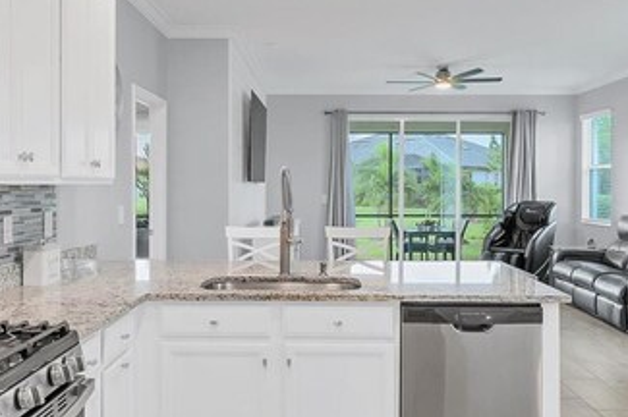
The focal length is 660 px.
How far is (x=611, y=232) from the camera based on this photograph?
811cm

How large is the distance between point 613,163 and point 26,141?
292 inches

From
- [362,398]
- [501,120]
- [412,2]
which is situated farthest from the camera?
[501,120]

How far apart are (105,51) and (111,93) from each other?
19cm

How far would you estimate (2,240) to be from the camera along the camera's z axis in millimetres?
2689

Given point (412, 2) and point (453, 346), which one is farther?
point (412, 2)

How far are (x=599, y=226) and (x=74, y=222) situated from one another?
707 cm

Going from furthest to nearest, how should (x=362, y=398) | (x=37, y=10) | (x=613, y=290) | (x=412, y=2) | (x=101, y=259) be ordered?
1. (x=613, y=290)
2. (x=412, y=2)
3. (x=101, y=259)
4. (x=362, y=398)
5. (x=37, y=10)

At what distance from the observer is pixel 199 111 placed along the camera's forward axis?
17.9 ft

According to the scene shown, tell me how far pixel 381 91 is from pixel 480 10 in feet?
13.4

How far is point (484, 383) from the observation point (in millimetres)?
2683

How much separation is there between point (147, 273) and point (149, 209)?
81.9 inches

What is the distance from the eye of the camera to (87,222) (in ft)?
11.9

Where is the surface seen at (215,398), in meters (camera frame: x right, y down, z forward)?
(-0.41, 0.79, 2.74)

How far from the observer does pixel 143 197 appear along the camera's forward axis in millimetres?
5265

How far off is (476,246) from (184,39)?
17.8 feet

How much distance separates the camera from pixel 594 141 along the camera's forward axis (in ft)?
28.8

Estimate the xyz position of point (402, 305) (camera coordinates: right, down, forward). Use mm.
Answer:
(367, 401, 2701)

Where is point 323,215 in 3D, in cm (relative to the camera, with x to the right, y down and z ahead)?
(14, 9, 923)

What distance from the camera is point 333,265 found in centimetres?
340

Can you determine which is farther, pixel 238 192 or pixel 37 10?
pixel 238 192

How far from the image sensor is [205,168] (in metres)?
5.45

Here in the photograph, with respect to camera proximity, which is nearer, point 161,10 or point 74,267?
point 74,267
